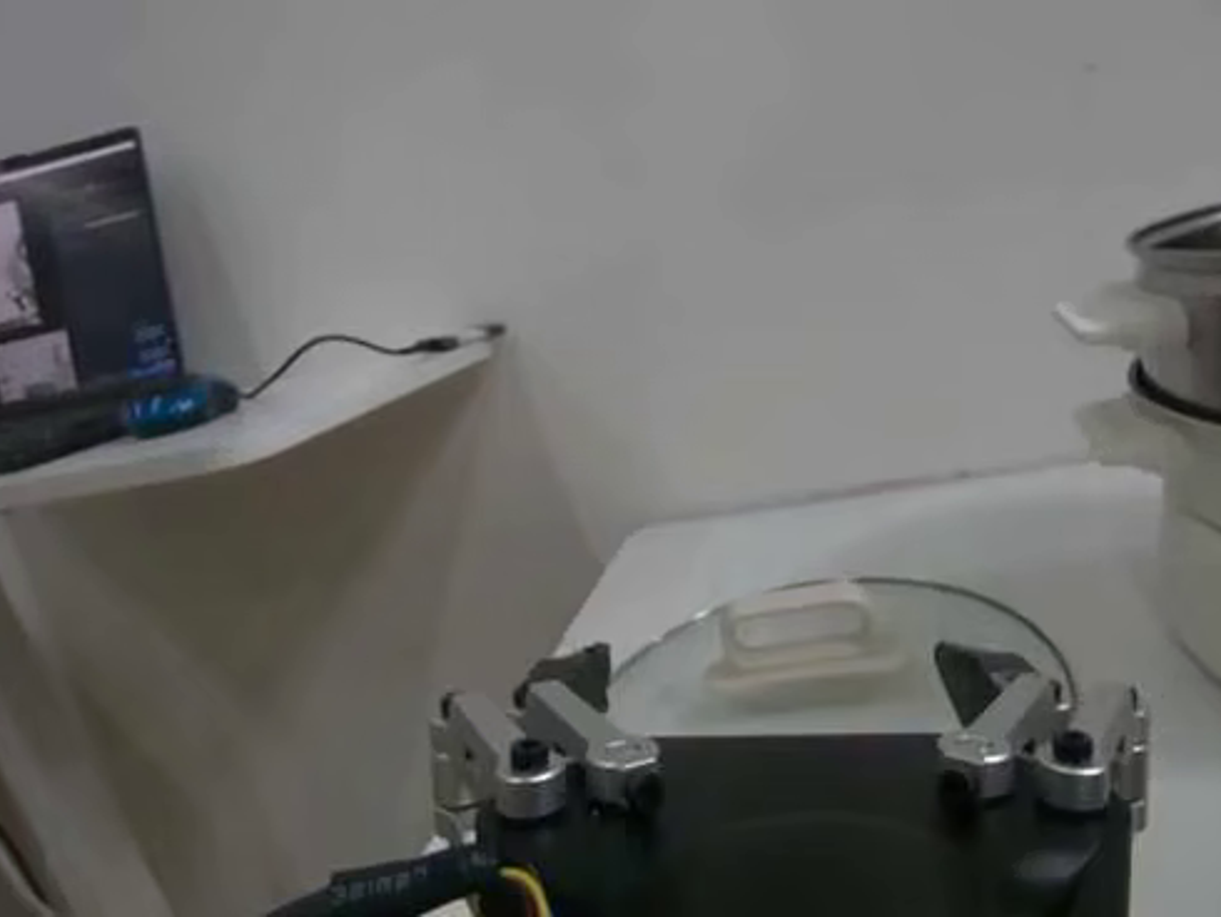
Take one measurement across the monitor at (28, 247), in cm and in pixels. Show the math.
Real span ≈ 23.5 cm
Endpoints: (12, 160), (57, 400)
Span in pixels = √((57 − 12)² + (400 − 160)²) = 244 px
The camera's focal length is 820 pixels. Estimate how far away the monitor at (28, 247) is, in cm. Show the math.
Depth = focal length × real span ÷ span in pixels = 820 × 23.5 ÷ 244 = 79.0 cm
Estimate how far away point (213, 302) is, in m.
0.82
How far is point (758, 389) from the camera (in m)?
0.76
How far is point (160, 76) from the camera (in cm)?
76.1
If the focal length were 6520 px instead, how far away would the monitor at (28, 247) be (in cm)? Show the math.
Depth = focal length × real span ÷ span in pixels = 6520 × 23.5 ÷ 244 = 628.0 cm
